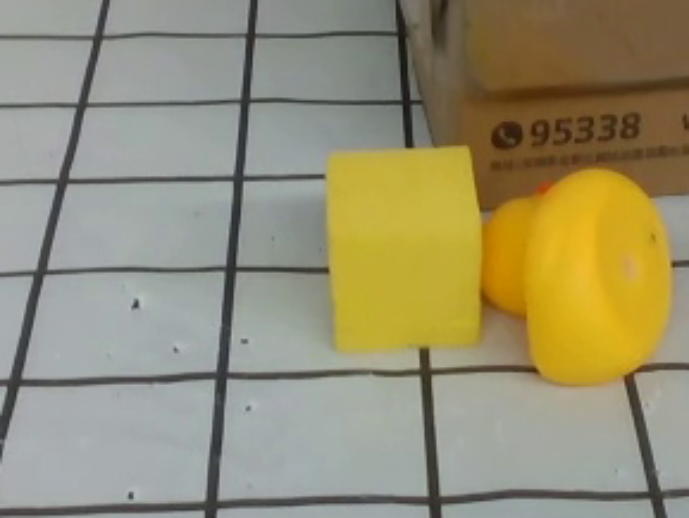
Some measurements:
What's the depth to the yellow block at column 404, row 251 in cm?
Looks like 32.9 cm.
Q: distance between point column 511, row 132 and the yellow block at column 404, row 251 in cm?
About 5.8 cm.
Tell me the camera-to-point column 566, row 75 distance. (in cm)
The depth is 35.9 cm.
